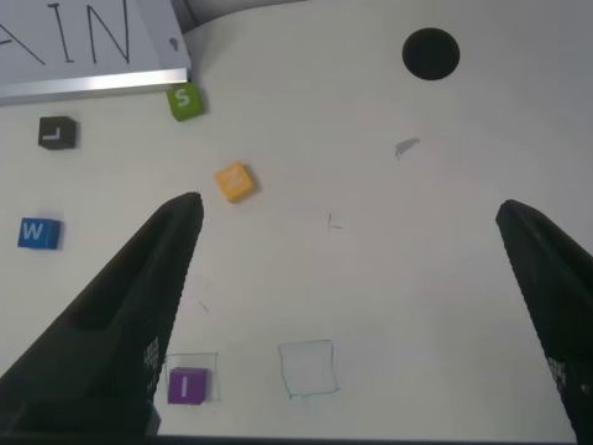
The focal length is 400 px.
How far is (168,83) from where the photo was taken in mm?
413

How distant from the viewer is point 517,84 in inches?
15.48

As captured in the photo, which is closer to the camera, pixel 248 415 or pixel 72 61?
pixel 248 415

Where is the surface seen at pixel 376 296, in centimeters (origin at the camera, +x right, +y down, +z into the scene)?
(7.6, 6.9, 37.5)

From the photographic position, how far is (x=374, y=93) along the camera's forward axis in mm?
406

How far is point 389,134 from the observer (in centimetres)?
39.8

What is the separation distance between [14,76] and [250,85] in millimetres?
239

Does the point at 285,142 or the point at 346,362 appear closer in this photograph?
the point at 346,362

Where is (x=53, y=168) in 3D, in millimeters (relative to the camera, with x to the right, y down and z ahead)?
(-251, -55, 428)

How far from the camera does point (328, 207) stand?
15.46 inches

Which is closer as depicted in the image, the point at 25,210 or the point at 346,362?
the point at 346,362

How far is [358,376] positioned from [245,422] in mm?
113

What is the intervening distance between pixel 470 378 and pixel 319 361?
0.138 metres

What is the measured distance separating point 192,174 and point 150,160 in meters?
0.047

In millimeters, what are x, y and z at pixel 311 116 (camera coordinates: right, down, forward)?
(16, -107, 409)

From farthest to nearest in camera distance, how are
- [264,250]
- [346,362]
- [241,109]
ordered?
1. [241,109]
2. [264,250]
3. [346,362]

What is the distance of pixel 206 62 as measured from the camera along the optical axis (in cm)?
42.9

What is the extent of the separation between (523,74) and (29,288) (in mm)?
541

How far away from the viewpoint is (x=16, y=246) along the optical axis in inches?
16.47

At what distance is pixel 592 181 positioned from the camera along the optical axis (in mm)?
370

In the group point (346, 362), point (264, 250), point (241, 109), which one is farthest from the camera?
point (241, 109)

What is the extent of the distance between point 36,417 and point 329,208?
337 millimetres

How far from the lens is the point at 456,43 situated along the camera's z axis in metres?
0.405
